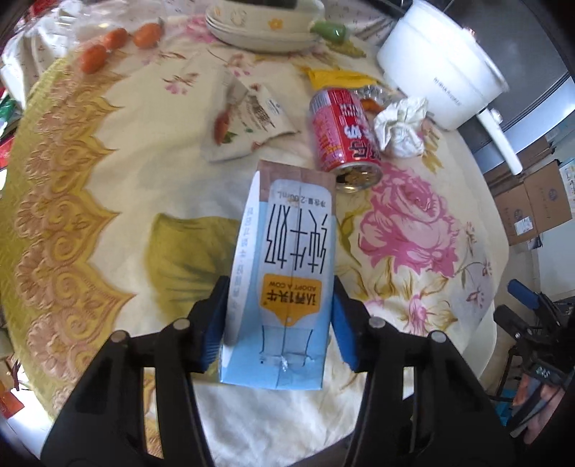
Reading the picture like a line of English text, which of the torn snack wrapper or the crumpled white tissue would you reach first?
The torn snack wrapper
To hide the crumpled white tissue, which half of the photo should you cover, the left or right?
Right
